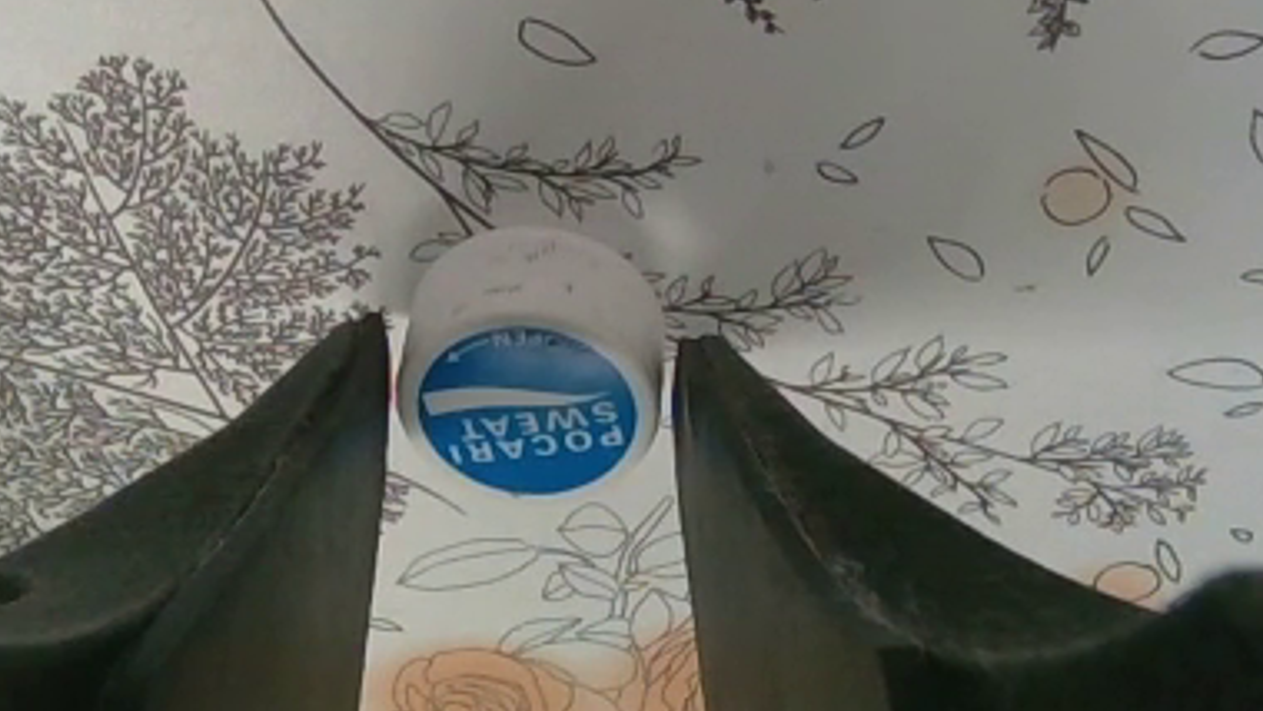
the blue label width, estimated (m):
0.024
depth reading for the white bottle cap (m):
0.140
